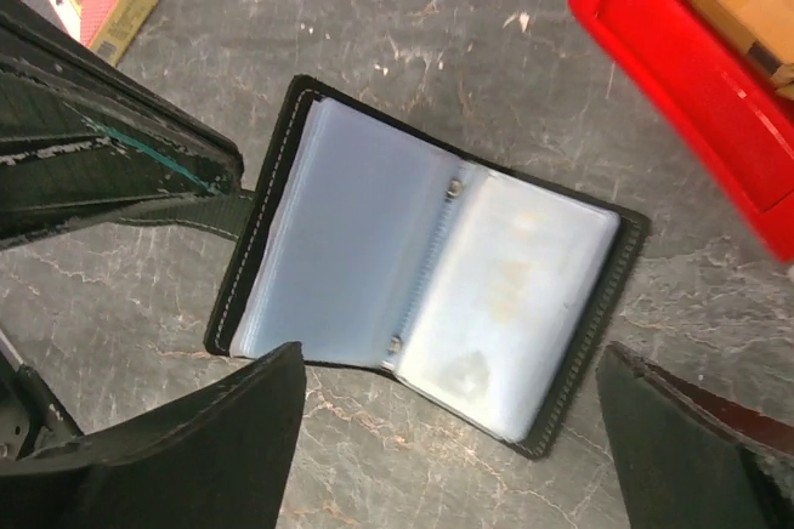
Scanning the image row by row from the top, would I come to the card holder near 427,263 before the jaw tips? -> Yes.
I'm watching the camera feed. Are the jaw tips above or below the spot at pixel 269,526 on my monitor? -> The jaw tips appear above the spot at pixel 269,526 in the image.
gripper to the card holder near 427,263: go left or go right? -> Left for the card holder near 427,263.
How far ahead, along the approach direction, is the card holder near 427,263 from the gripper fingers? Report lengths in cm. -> About 6.5 cm.
